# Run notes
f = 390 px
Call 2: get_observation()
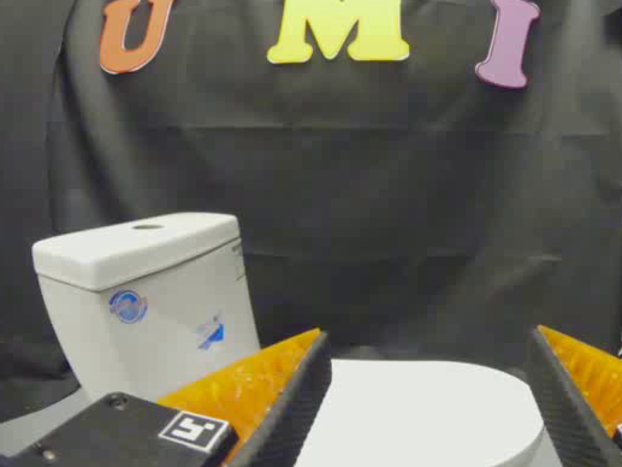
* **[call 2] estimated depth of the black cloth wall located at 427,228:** 107 cm
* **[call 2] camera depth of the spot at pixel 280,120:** 106 cm
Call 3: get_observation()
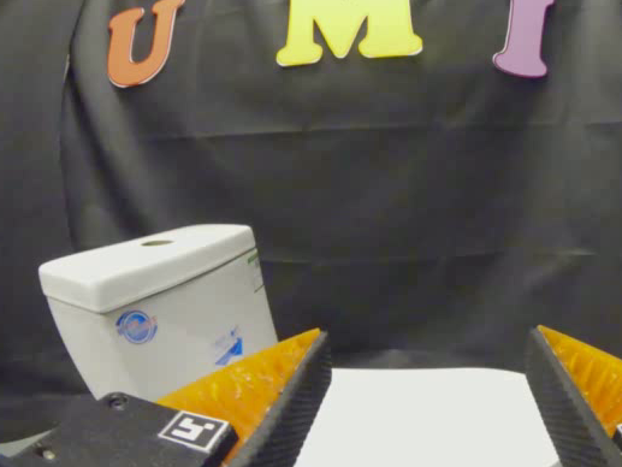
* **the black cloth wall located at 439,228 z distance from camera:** 103 cm
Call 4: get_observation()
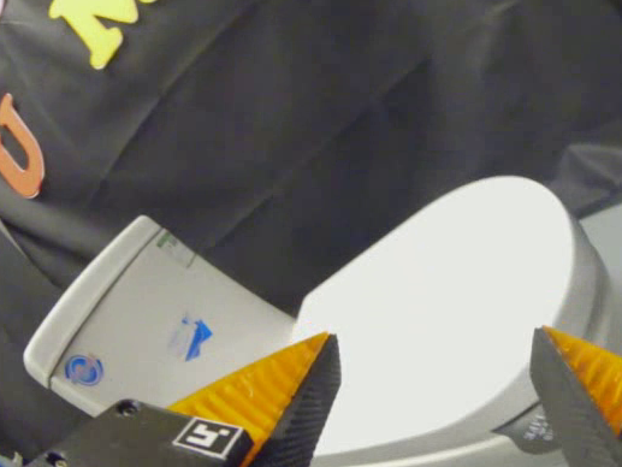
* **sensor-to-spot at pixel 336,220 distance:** 109 cm
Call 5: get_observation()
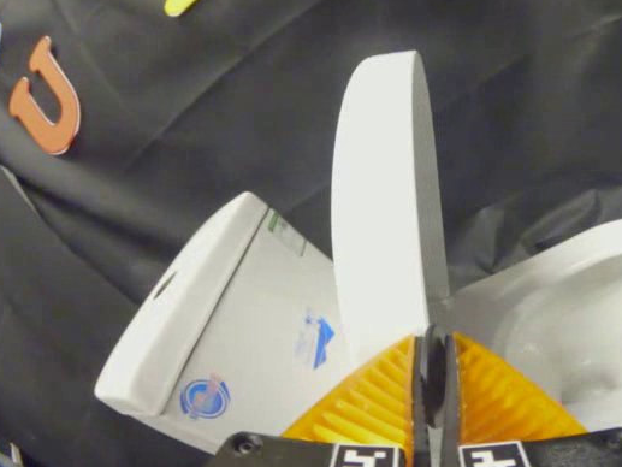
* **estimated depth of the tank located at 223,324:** 38 cm
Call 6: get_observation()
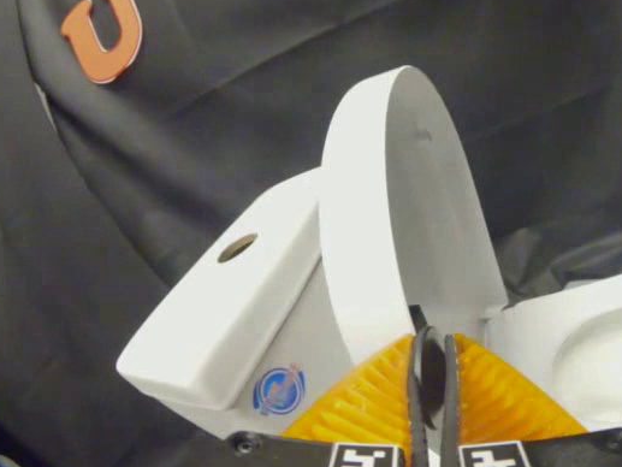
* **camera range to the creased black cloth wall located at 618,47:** 57 cm
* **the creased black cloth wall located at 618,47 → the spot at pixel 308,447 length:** 100 cm
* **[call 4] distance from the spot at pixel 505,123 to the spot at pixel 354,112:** 38 cm
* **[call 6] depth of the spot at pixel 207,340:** 24 cm
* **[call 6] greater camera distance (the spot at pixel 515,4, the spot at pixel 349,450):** the spot at pixel 515,4
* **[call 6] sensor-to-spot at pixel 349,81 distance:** 81 cm
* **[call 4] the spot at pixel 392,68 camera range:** 82 cm
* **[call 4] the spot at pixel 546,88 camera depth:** 72 cm
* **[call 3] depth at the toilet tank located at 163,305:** 45 cm
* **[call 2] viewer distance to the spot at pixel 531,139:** 92 cm
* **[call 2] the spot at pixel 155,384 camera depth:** 45 cm
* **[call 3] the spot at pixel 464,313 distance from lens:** 109 cm
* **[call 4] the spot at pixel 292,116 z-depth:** 92 cm
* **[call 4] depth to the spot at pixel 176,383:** 46 cm
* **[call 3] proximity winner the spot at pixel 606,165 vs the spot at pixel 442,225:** the spot at pixel 606,165
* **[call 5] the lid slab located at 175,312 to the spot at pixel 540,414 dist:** 32 cm
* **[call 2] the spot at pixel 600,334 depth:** 84 cm
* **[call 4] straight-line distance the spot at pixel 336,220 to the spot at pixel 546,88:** 69 cm
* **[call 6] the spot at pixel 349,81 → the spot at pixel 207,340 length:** 76 cm
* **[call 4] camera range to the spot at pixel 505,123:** 83 cm
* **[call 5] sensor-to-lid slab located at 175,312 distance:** 34 cm
